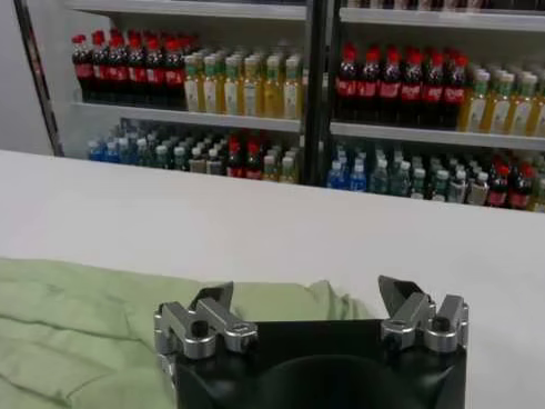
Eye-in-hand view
[INFO] depth of the cloth @ column 73, row 321 (m): 0.350
[INFO] distance from the cloth @ column 73, row 321 to point column 118, row 382 (m): 0.089
[INFO] closest between point column 147, row 121 and point column 536, row 139: point column 536, row 139
[INFO] depth reading for point column 310, row 276 (m): 0.414
[INFO] point column 414, row 128 observed depth (m): 1.209
[INFO] foreground pick, point column 118, row 382 vs point column 127, row 42: point column 118, row 382
